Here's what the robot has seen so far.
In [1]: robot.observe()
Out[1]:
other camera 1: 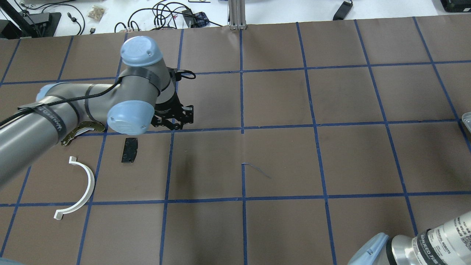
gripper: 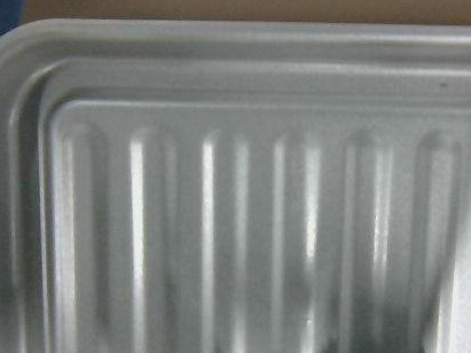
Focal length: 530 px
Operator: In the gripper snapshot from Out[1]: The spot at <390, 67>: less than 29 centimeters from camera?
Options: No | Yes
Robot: Yes
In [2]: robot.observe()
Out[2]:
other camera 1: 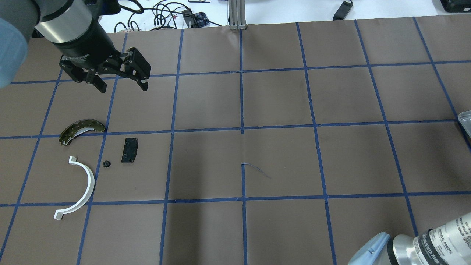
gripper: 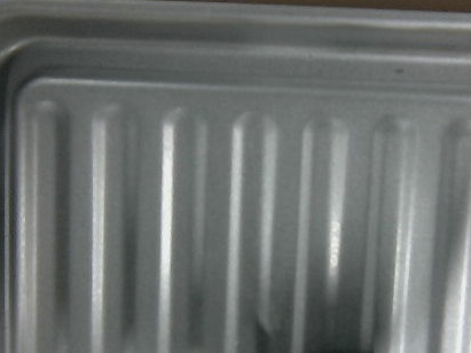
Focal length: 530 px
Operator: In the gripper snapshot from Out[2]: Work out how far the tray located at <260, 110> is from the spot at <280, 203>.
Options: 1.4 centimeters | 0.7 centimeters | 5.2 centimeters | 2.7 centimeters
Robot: 2.7 centimeters
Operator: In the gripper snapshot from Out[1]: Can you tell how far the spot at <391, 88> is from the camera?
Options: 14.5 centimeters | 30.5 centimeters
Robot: 14.5 centimeters
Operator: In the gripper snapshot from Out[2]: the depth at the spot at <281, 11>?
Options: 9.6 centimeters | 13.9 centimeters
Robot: 13.9 centimeters
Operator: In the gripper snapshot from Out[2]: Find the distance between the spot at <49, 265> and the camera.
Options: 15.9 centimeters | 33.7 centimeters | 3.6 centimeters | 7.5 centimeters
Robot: 15.9 centimeters
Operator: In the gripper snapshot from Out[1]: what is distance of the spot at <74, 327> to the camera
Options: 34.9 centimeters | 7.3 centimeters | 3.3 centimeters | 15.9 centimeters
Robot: 15.9 centimeters
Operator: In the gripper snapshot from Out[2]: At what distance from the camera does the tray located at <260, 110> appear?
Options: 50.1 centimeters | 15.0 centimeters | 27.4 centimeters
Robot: 15.0 centimeters
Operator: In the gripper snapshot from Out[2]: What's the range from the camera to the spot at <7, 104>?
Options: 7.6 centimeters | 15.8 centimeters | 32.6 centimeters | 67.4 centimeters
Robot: 15.8 centimeters
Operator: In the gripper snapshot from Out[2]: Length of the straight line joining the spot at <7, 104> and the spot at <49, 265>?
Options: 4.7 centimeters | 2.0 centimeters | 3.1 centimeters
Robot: 4.7 centimeters
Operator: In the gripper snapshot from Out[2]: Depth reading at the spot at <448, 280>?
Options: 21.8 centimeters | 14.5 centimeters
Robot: 14.5 centimeters
